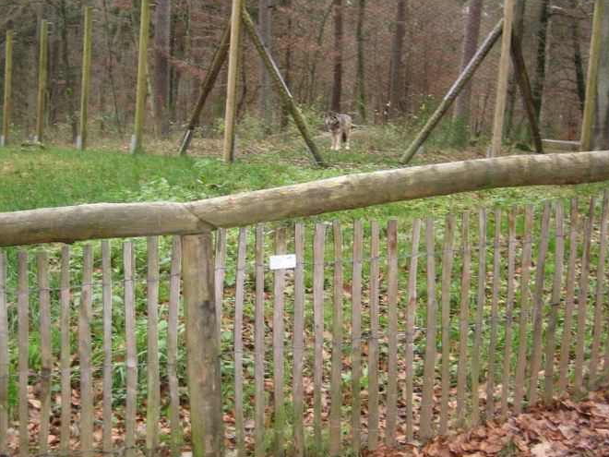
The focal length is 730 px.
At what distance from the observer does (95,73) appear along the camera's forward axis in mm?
29990

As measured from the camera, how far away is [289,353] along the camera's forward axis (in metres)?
3.64

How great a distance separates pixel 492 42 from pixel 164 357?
655 centimetres

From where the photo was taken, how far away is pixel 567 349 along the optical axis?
411 cm

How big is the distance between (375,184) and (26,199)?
5.00 meters

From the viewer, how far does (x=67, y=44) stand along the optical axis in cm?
2652

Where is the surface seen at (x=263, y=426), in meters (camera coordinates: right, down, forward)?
(-0.19, 0.93, 3.47)

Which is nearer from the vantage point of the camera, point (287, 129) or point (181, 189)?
point (181, 189)

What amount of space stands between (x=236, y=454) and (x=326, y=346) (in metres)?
1.32

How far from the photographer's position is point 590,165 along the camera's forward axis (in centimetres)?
394

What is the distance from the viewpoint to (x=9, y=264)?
5.64 meters

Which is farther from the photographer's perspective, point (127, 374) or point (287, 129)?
point (287, 129)

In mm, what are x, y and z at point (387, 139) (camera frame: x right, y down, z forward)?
(1546, -1662, 13611)

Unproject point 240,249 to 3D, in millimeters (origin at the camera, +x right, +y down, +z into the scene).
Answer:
(-289, 95, 3278)

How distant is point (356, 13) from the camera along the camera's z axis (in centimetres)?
2853

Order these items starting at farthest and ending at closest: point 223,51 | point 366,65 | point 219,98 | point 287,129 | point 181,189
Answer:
point 366,65, point 219,98, point 287,129, point 223,51, point 181,189

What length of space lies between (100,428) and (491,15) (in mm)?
27834

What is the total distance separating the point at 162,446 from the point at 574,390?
2.33 meters

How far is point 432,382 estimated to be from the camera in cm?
370

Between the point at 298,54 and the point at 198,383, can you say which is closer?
the point at 198,383

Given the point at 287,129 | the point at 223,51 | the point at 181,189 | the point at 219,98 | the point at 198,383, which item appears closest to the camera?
the point at 198,383

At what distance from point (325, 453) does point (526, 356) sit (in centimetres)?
124

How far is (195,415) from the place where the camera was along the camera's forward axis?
3.24m
